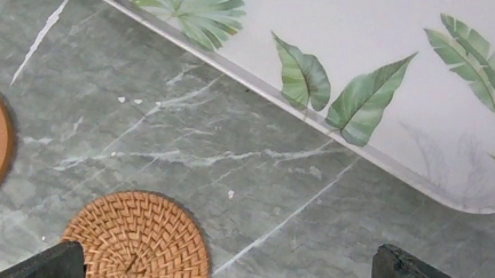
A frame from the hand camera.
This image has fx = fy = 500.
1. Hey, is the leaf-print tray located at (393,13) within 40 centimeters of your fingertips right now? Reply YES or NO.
YES
